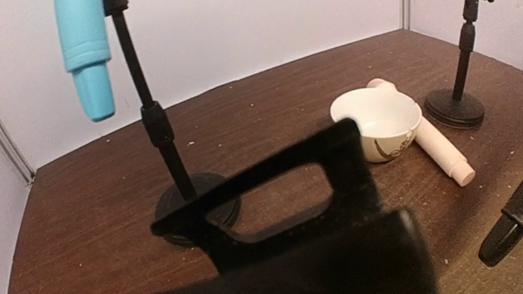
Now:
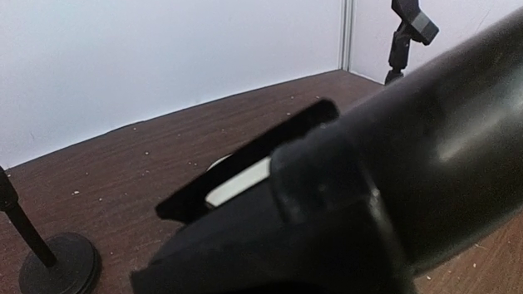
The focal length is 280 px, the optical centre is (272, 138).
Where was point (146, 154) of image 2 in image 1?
[252, 105]
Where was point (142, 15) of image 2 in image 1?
out of view
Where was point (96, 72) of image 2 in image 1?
[189, 38]
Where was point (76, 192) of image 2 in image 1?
[192, 142]
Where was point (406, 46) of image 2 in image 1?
[476, 3]
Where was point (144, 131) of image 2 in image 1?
[241, 88]
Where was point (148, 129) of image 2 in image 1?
[245, 86]
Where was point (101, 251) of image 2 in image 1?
hidden
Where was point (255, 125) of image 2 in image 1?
[345, 77]
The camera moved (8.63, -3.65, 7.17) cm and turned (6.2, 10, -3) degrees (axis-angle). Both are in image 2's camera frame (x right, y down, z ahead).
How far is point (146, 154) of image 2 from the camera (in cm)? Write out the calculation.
Match in image 1: (252, 105)
Lens distortion: too large to triangulate
Depth by eye ≈ 44.1 cm
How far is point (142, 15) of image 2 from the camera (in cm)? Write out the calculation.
Match in image 1: out of view, so can't triangulate
Depth by eye ≈ 48.7 cm
